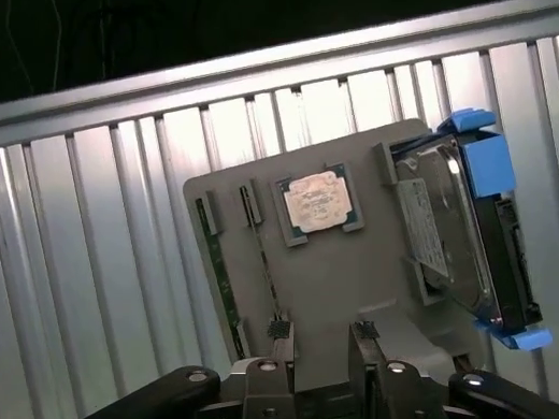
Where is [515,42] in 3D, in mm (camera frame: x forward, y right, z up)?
(348, 198, 141)

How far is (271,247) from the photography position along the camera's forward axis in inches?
13.87

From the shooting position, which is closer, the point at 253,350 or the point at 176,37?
the point at 253,350

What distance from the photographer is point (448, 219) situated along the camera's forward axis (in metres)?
0.225

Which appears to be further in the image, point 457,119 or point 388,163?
point 388,163

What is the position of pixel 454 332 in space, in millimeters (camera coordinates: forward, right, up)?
(349, 145, -102)

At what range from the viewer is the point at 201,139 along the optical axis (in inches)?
14.22

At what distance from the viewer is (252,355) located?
352 millimetres

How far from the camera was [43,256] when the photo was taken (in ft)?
1.215

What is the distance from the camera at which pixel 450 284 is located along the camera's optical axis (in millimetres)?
253

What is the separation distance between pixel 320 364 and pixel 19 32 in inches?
53.46

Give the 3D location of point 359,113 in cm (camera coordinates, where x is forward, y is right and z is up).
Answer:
(35.3, 6.7, 8.1)

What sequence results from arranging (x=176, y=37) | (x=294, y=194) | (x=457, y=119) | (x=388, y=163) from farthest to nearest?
1. (x=176, y=37)
2. (x=294, y=194)
3. (x=388, y=163)
4. (x=457, y=119)

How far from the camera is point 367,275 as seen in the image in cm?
34.9

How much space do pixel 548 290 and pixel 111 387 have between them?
15.12 inches

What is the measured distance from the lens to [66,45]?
1.222m

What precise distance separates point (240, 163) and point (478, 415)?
286 mm

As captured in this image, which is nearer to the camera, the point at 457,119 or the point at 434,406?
the point at 434,406

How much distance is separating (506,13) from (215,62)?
0.246 metres

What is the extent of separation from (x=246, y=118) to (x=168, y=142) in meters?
0.070

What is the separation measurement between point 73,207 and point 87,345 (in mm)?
121

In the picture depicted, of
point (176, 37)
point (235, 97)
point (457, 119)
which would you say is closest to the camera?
point (457, 119)

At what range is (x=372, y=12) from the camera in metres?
1.138
